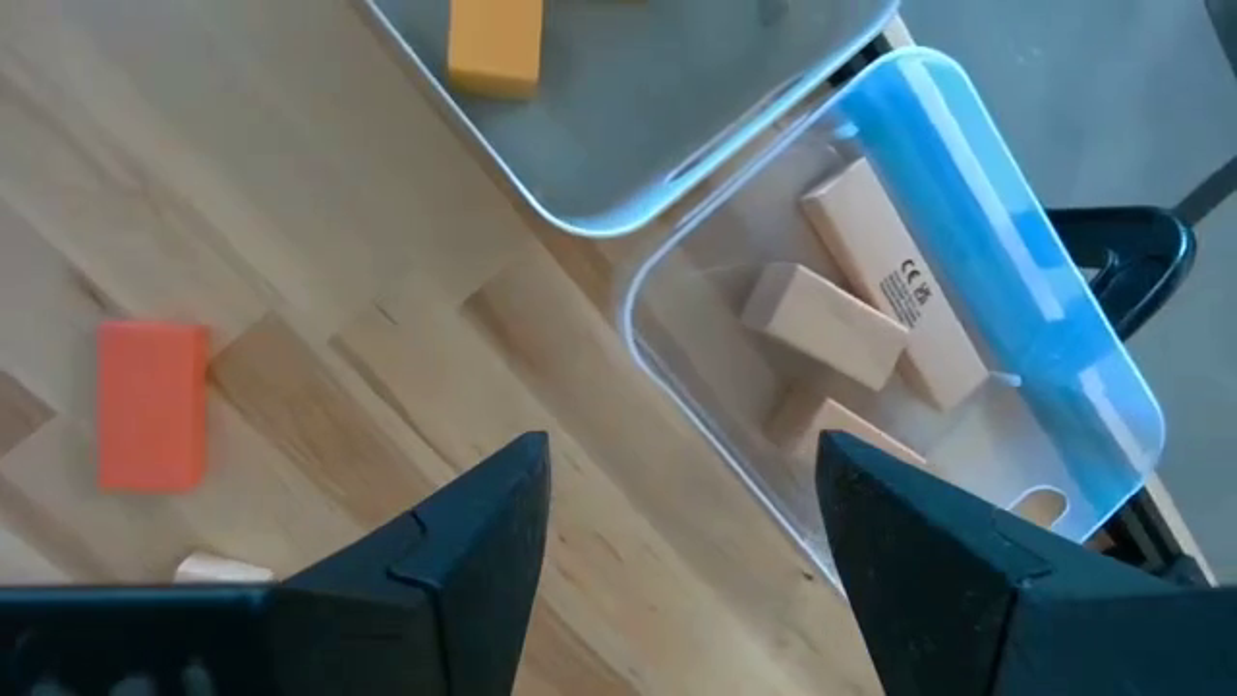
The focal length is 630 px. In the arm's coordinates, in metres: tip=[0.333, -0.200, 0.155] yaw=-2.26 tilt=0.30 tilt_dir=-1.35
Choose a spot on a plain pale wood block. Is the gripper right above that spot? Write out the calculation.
Plain pale wood block: pixel (801, 310)
Where the gripper would land: (582, 345)
Error right in the picture ~ 0.083 m
Error up in the picture ~ 0.017 m
Picture right, in the arm's axes = (cos(yaw), sin(yaw)) = (cos(-2.26), sin(-2.26)) = (-0.636, -0.772)
Picture up, in the arm's axes = (-sin(yaw), cos(yaw)) = (0.772, -0.636)
Move = error right * picture right + error up * picture up = 0.083 * (-0.636, -0.772) + 0.017 * (0.772, -0.636) = (-0.040, -0.075) m
New position = tip + move = (0.333, -0.200) + (-0.040, -0.075) = (0.293, -0.275) m
Distance to move = sqrt((-0.040)**2 + (-0.075)**2) = 0.085 m
Lined up (within 0.02 m)? 0.085 >= 0.02, so no
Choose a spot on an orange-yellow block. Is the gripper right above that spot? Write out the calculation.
Orange-yellow block: pixel (484, 51)
Where the gripper would land: (582, 345)
Error right in the picture ~ -0.038 m
Error up in the picture ~ 0.106 m
Picture right, in the arm's axes = (cos(yaw), sin(yaw)) = (cos(-2.26), sin(-2.26)) = (-0.636, -0.772)
Picture up, in the arm's axes = (-sin(yaw), cos(yaw)) = (0.772, -0.636)
Move = error right * picture right + error up * picture up = -0.038 * (-0.636, -0.772) + 0.106 * (0.772, -0.636) = (0.106, -0.038) m
New position = tip + move = (0.333, -0.200) + (0.106, -0.038) = (0.439, -0.238) m
Distance to move = sqrt(0.106**2 + (-0.038)**2) = 0.113 m
Lined up (within 0.02 m)? 0.113 >= 0.02, so no
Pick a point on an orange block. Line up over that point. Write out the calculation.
Orange block: pixel (151, 350)
Where the gripper would land: (582, 345)
Error right in the picture ~ -0.156 m
Error up in the picture ~ 0.004 m
Picture right, in the arm's axes = (cos(yaw), sin(yaw)) = (cos(-2.26), sin(-2.26)) = (-0.636, -0.772)
Picture up, in the arm's axes = (-sin(yaw), cos(yaw)) = (0.772, -0.636)
Move = error right * picture right + error up * picture up = -0.156 * (-0.636, -0.772) + 0.004 * (0.772, -0.636) = (0.102, 0.118) m
New position = tip + move = (0.333, -0.200) + (0.102, 0.118) = (0.435, -0.082) m
Distance to move = sqrt(0.102**2 + 0.118**2) = 0.156 m
Already lined up (within 0.02 m)? 0.156 >= 0.02, so no
